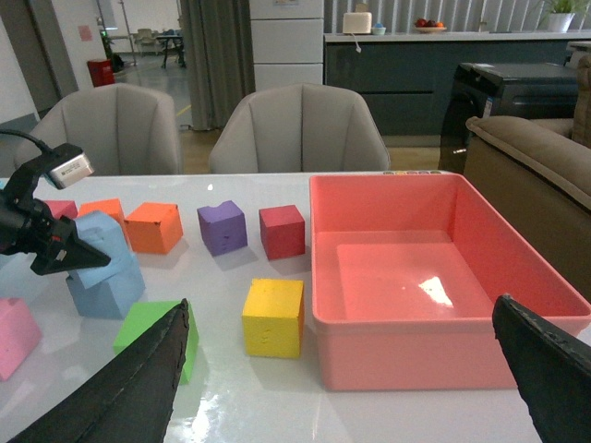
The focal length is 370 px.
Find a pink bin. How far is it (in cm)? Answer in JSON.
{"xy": [416, 341], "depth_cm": 32.2}
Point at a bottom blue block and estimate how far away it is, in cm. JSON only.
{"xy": [109, 293], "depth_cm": 43.9}
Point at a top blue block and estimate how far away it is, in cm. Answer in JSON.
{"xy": [98, 234], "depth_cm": 41.4}
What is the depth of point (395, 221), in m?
0.619
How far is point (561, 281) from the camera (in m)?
0.353
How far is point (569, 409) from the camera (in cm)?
7.5
